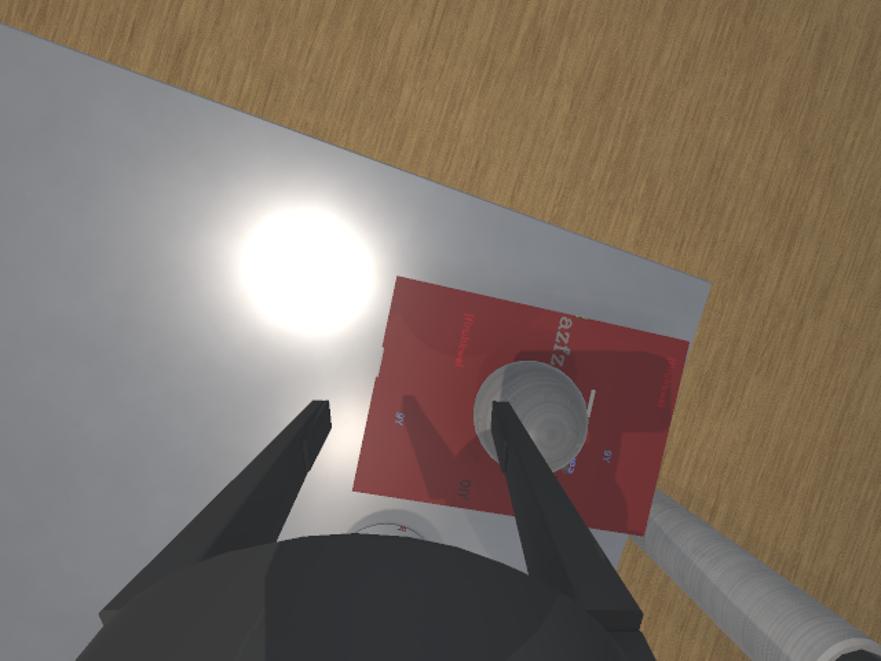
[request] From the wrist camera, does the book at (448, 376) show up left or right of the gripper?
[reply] Right.
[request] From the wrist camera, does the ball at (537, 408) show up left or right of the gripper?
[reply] Right.
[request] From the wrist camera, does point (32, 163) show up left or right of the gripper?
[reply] Left.
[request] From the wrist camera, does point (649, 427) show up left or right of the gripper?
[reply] Right.
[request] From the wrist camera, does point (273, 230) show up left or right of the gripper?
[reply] Left.
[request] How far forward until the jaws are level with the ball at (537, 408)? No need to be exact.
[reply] About 3 centimeters.
